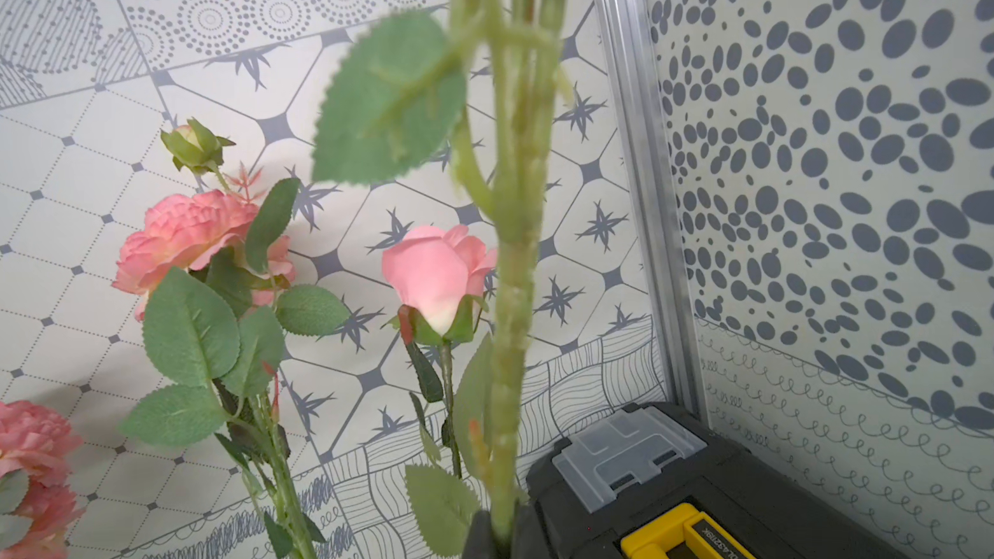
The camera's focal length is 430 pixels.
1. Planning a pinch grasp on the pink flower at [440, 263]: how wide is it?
about 4.5 centimeters
